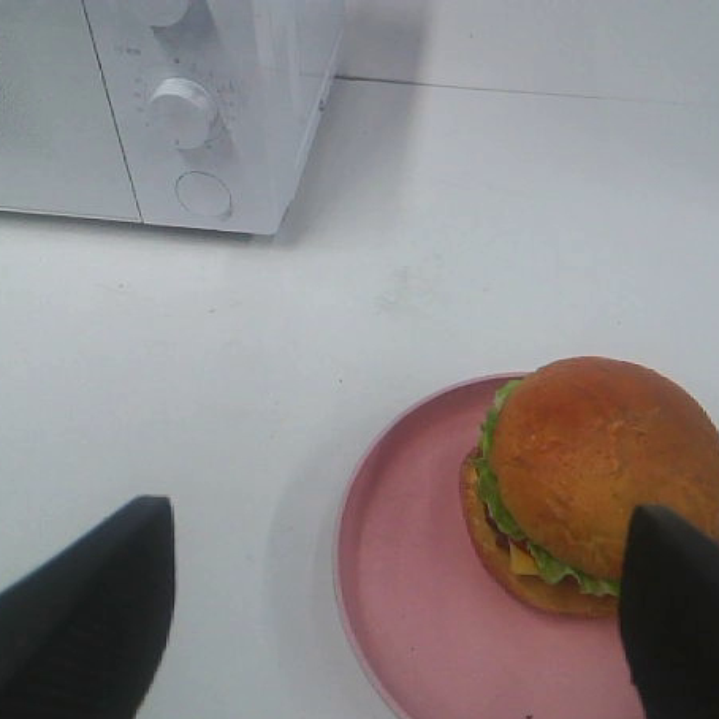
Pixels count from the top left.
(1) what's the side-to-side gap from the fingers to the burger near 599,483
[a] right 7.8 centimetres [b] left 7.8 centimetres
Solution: a
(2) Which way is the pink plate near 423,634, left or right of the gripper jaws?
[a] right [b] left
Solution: a
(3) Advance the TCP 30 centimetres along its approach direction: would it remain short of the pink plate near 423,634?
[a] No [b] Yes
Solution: a
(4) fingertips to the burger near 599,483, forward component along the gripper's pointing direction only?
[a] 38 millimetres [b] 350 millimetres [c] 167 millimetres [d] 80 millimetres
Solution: c
